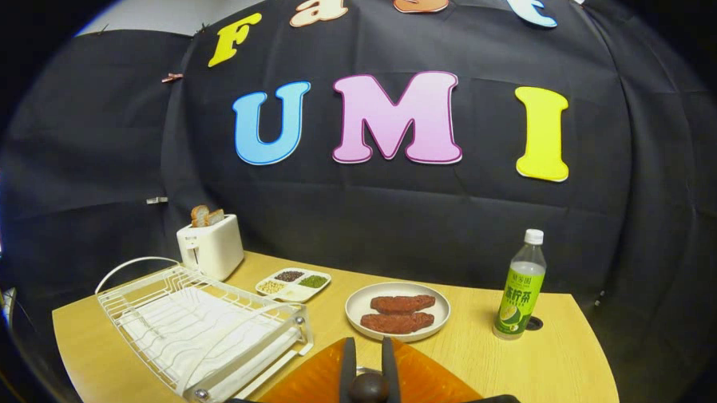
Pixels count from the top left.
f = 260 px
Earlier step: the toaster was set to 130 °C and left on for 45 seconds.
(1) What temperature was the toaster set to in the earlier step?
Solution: 130 °C
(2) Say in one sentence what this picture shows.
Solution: A gripper faces a light wooden table with kitchen items on it, in front of a black cloth hung with colourful letters.
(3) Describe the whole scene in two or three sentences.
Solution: A light wooden table holds a white dish rack, a toaster with bread in it, a divided dish of small foods, a plate with two reddish-brown pieces that look like meat, and a bottle with a green label. Behind it hangs a black cloth with large colourful letters, including a row spelling UMI. Orange gripper fingers show at the bottom of the view.
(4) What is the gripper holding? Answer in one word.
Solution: Nothing
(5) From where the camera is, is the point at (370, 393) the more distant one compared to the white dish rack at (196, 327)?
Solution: No
